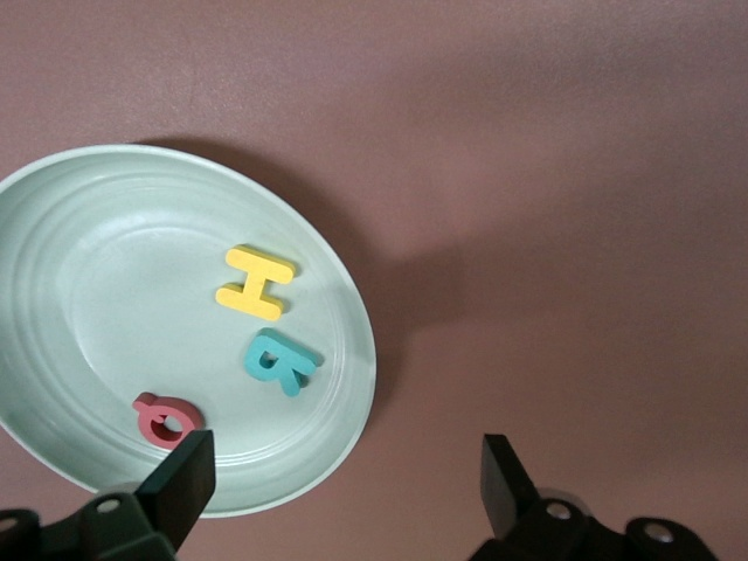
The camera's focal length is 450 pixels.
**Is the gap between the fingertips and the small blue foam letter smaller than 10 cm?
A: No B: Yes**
B: Yes

